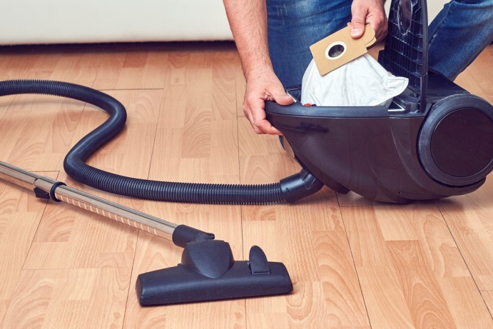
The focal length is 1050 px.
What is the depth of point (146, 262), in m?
1.950
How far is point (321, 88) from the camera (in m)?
2.013
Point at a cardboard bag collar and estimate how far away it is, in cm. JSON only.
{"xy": [340, 48], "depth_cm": 201.2}
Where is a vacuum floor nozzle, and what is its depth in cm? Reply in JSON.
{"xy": [213, 277], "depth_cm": 181.6}
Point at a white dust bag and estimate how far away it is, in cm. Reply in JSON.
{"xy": [351, 85], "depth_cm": 200.0}
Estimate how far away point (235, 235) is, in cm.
203.7
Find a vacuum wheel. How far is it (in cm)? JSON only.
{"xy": [461, 140], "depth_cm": 197.6}
